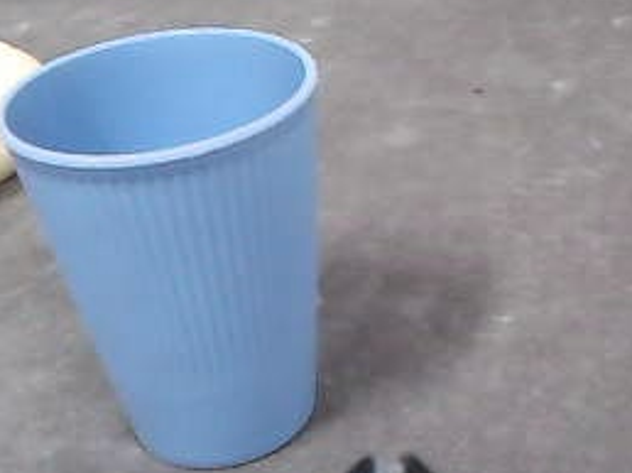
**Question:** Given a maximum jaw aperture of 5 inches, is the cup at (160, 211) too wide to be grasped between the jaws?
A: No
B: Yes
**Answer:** A

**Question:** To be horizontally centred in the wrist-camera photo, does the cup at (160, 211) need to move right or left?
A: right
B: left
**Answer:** A

